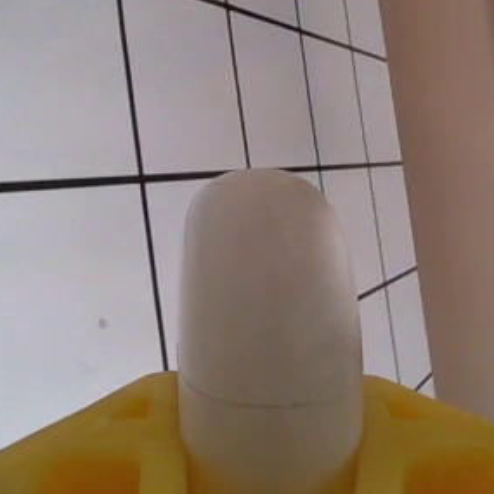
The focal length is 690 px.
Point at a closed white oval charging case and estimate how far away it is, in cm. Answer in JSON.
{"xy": [266, 337], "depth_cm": 7.0}
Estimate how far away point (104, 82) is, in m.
0.305
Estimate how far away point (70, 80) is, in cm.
28.6
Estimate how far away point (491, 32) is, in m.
0.681
